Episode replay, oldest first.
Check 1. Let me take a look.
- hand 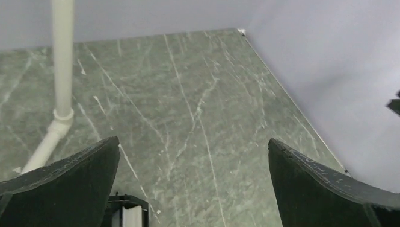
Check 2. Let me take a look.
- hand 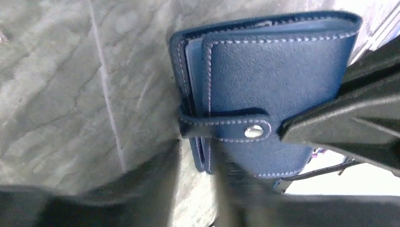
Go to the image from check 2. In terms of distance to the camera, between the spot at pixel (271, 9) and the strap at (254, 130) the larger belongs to the spot at pixel (271, 9).
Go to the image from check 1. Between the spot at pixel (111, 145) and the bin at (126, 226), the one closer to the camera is the spot at pixel (111, 145).
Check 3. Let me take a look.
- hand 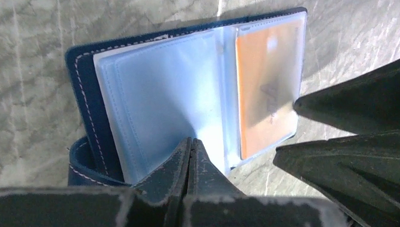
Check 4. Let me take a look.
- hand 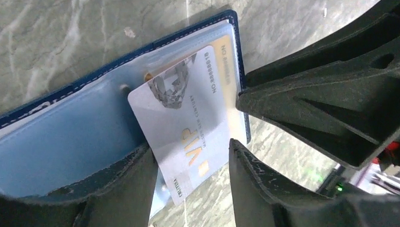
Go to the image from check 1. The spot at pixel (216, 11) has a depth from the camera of 845 millimeters.
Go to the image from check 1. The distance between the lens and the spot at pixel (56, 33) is 331 millimeters.
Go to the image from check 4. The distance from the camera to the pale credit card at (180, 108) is 143 millimeters.
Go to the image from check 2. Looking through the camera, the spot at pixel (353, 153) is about 144 millimeters away.
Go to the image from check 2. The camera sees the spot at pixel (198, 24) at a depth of 123 millimeters.
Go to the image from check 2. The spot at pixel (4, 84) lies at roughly 79 millimeters from the camera.
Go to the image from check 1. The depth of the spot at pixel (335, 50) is 793 millimeters.
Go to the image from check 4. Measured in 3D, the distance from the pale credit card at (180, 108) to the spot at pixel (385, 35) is 116 millimeters.
